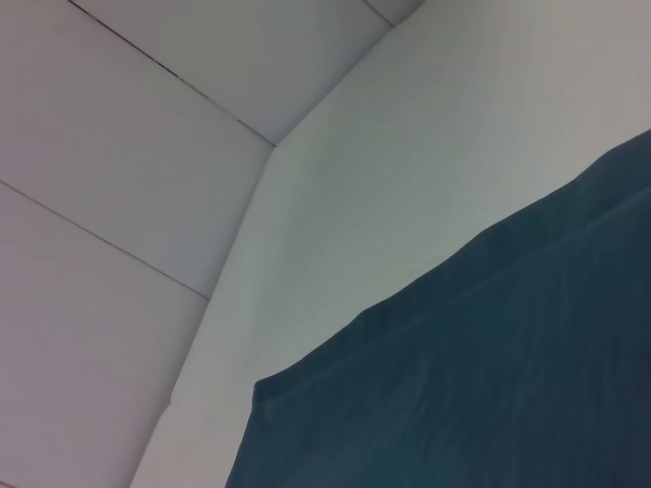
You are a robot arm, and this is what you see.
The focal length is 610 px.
| camera depth of the point at (428, 200) | 59 centimetres |
| camera depth of the point at (273, 223) | 102 centimetres |
| camera depth of the point at (17, 348) | 88 centimetres |
| camera depth of the point at (555, 410) | 33 centimetres |
| camera depth of the point at (93, 407) | 91 centimetres |
